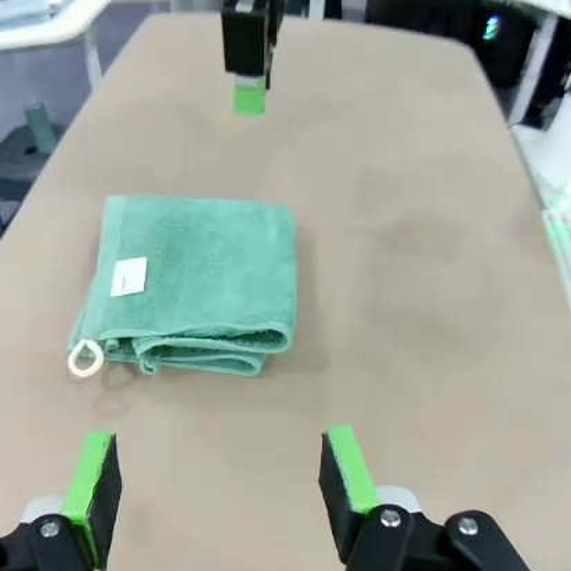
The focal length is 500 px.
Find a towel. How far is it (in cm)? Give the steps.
Pixel: (195, 288)
Endpoints: (90, 286), (296, 286)
Apparent span = 296 − 90 = 206 px
Real span ≈ 17.6 cm
Depth = focal length × real span / apparent span = 500 × 17.6 / 206 = 42.7 cm
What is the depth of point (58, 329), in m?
0.43
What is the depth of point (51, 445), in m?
0.37
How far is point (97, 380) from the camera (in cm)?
40.1
